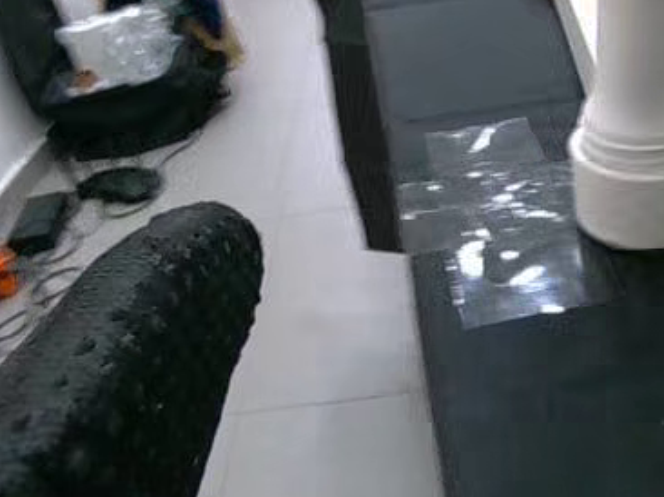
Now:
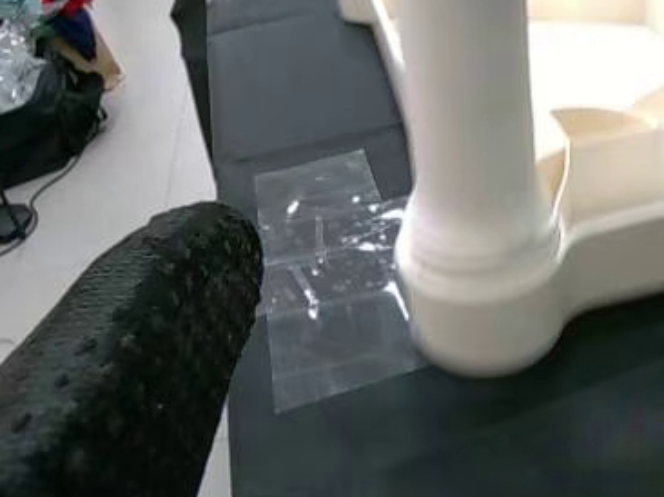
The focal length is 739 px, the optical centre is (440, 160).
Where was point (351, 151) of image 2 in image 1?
[514, 118]
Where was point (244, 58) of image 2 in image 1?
[402, 32]
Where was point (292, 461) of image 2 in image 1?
[484, 368]
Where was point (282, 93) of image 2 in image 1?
[442, 64]
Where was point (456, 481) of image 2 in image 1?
[635, 396]
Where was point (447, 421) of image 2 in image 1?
[623, 348]
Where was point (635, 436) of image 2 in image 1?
out of view
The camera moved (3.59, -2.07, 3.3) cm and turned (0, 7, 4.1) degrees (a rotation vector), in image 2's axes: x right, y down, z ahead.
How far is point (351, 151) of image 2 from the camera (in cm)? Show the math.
Match in image 1: (514, 118)
Lens distortion: small
Without the rotation = (514, 118) rotated by (0, -7, -4.1) degrees = (420, 116)
Disparity in x = 420 - 351 = 69 px
Pixels from centre = 420 - 440 = -20 px
Depth = (focal length · move right - pixels from centre · move ahead) / disparity = (739 · 3.59 - (-20) · 3.3) / 69 = (2653.01 - (-66)) / 69 = 2719.01 / 69 = 39.4 cm
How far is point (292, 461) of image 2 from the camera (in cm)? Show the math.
Match in image 1: (484, 368)
Lens distortion: small
Without the rotation = (484, 368) rotated by (0, -7, -4.1) degrees = (408, 367)
Disparity in x = 408 - 292 = 116 px
Pixels from centre = 408 - 440 = -32 px
Depth = (focal length · move right - pixels from centre · move ahead) / disparity = (739 · 3.59 - (-32) · 3.3) / 116 = (2653.01 - (-105.6)) / 116 = 2758.61 / 116 = 23.8 cm
